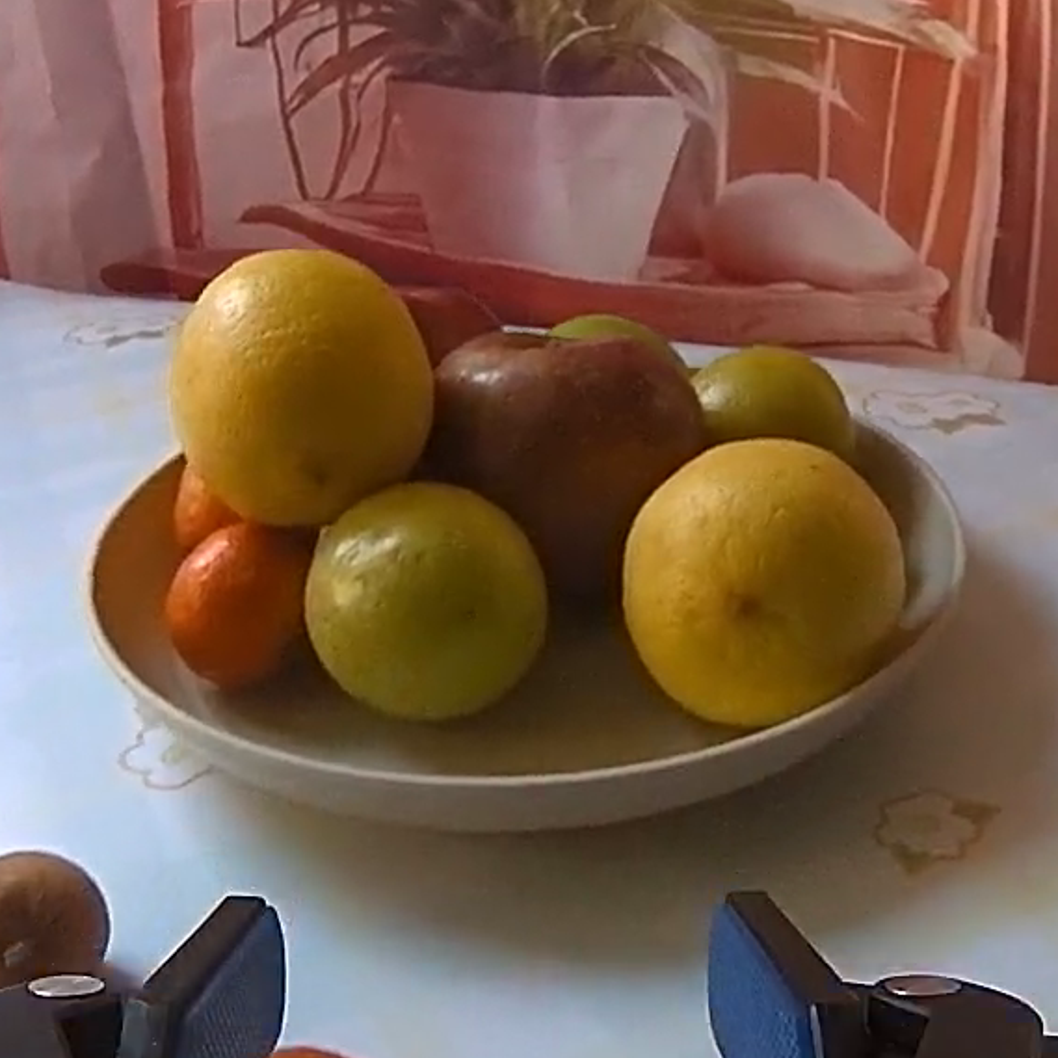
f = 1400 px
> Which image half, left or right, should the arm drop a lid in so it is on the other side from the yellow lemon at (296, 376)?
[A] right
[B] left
A
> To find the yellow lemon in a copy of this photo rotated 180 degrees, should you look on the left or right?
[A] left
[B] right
B
